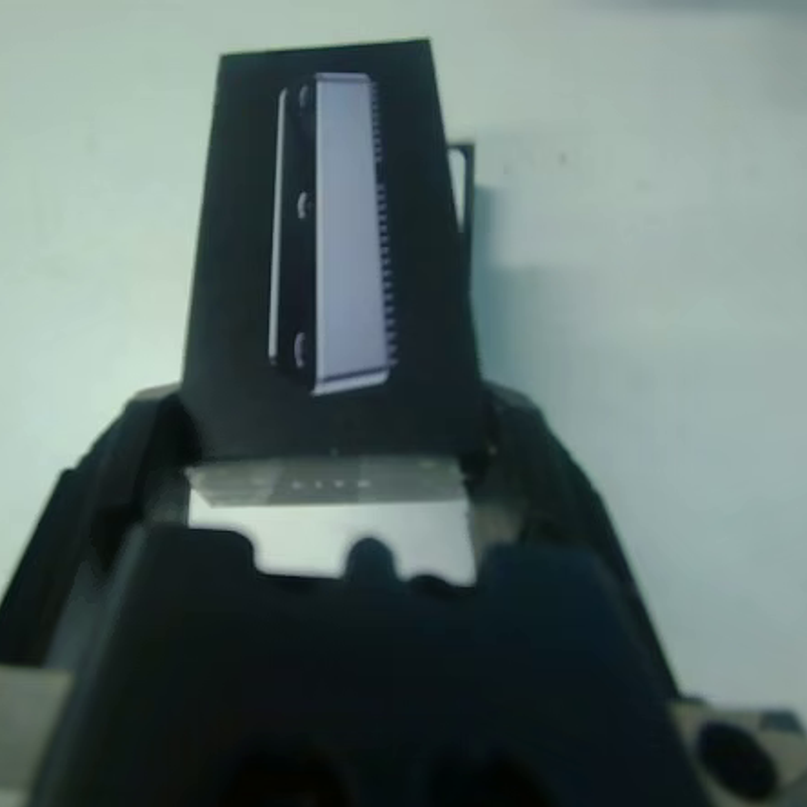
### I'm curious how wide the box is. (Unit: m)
approximately 0.056 metres

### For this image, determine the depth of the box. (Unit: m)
approximately 0.102 metres

